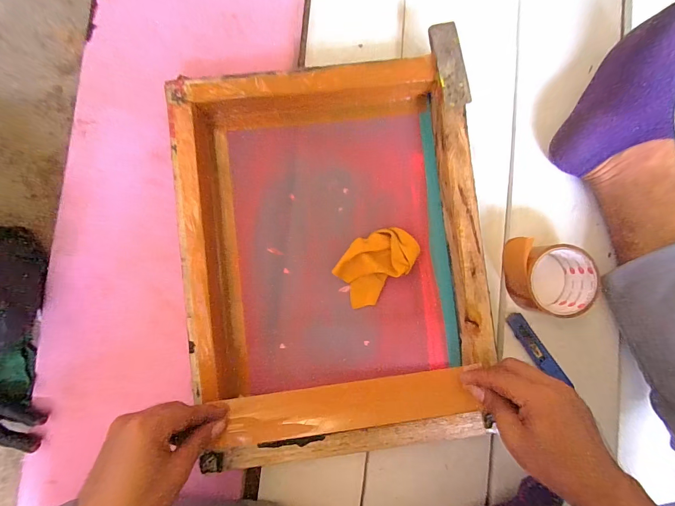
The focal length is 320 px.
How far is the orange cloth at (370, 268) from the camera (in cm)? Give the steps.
Edges: (350, 302), (416, 240)
Real span ≈ 11.4 cm
Span in the image = √((416 - 350)² + (302 - 240)²) = 91 px
Distance from the camera = focal length · real span / span in the image = 320 · 11.4 / 91 = 40.1 cm
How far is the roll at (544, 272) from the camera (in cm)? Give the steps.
Edges: (504, 277), (599, 277)
Real span ≈ 12.2 cm
Span in the image = 599 - 504 = 95 px
Distance from the camera = focal length · real span / span in the image = 320 · 12.2 / 95 = 41.1 cm
